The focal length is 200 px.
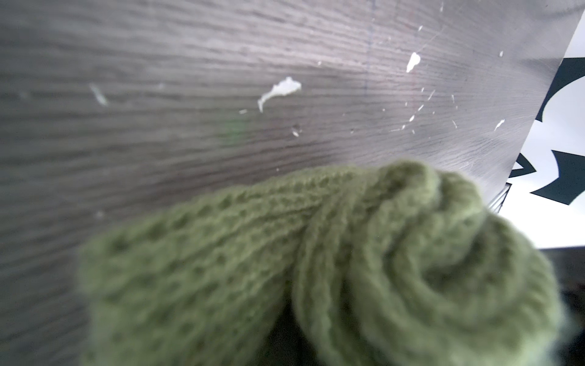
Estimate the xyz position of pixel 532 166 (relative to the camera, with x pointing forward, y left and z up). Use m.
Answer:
(0.459, -0.530, 0.021)

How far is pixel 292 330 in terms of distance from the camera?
65 millimetres

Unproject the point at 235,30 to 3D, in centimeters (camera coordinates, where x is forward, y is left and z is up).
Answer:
(4.9, 1.5, 3.3)

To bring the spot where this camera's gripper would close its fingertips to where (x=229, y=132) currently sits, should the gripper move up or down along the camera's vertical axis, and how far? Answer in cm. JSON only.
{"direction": "up", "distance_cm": 6.2}

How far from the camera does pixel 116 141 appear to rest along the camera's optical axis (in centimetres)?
4.3

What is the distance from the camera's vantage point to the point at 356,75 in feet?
0.253

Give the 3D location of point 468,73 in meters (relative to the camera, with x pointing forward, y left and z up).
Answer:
(0.136, -0.114, 0.064)

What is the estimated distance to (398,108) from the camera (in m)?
0.102

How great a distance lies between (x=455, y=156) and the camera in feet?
0.592

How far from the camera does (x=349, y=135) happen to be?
0.282 feet

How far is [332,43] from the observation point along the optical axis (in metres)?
0.066

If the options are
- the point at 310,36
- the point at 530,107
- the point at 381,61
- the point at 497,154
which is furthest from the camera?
the point at 530,107

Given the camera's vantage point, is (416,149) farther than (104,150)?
Yes

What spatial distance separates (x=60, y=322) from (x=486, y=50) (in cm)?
24.0

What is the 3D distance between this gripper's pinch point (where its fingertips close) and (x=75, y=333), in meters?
0.072

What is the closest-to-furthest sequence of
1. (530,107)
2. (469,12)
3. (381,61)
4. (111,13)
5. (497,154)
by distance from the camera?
1. (111,13)
2. (381,61)
3. (469,12)
4. (497,154)
5. (530,107)

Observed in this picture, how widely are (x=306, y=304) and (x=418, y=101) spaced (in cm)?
10.9

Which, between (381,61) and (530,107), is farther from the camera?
(530,107)

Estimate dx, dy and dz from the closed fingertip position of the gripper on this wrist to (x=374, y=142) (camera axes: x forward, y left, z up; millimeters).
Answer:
(4, -38, 66)

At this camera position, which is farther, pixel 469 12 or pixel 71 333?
pixel 469 12

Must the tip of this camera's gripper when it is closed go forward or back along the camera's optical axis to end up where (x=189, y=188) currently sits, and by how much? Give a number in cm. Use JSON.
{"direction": "back", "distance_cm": 4.1}

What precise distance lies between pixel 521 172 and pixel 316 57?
661 mm

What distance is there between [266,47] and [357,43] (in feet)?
0.119

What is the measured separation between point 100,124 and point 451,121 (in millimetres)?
187

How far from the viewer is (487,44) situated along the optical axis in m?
0.140

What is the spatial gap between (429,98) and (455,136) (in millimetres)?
71

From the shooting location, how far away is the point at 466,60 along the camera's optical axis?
0.128 meters
